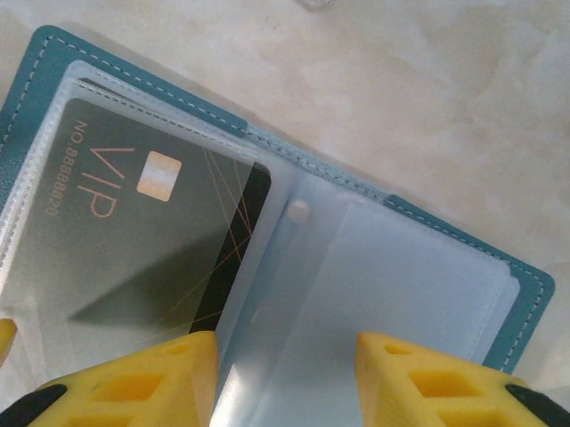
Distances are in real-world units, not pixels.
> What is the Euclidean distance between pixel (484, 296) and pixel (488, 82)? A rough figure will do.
Roughly 6 centimetres in a straight line.
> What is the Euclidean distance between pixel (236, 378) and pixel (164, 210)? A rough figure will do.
Roughly 5 centimetres in a straight line.
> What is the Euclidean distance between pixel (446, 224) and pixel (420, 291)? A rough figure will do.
Roughly 2 centimetres in a straight line.
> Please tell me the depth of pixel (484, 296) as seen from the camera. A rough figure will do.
Approximately 10 centimetres.
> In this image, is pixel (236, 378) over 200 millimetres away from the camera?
no
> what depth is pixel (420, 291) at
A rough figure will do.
Roughly 10 centimetres from the viewpoint.
